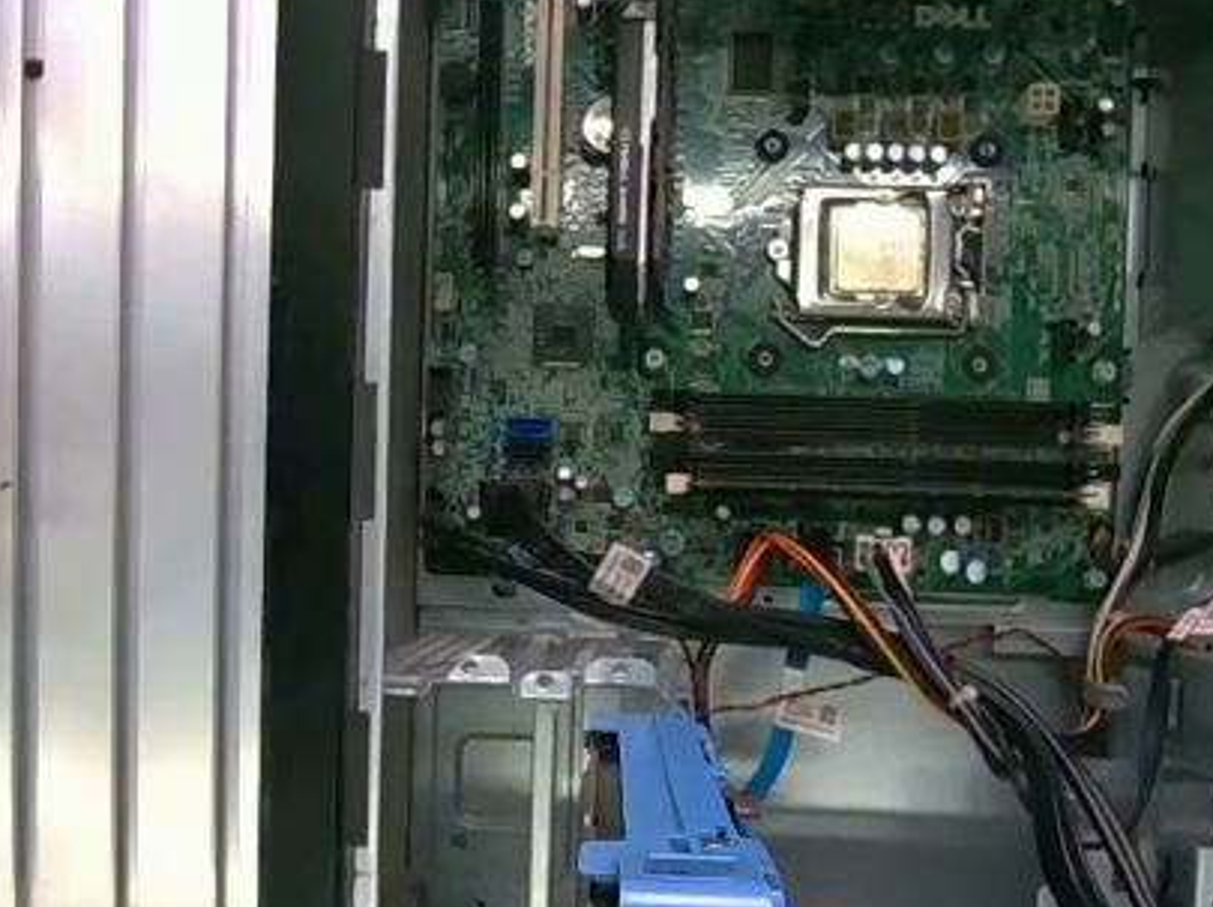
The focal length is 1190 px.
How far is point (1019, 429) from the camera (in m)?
0.418
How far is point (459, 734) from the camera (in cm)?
45.0
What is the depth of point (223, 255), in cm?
45.2
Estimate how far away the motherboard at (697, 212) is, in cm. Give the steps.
Real size ≈ 24.8 cm
Edge pixels: (434, 196), (1127, 239)
Apparent size = √((1127 - 434)² + (239 - 196)²) = 694 px
Depth = focal length · real size / apparent size = 1190 · 24.8 / 694 = 42.5 cm
